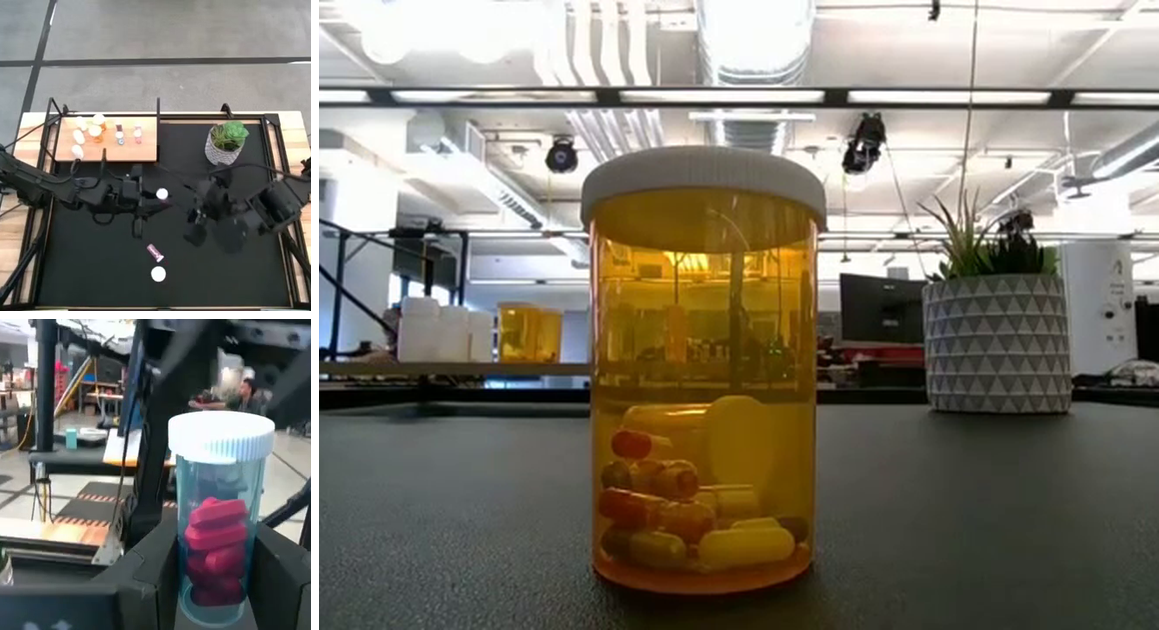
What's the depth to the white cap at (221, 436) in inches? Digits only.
2.5

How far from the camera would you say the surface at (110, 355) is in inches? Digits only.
41.1

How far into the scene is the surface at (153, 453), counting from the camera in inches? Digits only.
19.1

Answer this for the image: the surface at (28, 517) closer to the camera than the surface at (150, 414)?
no

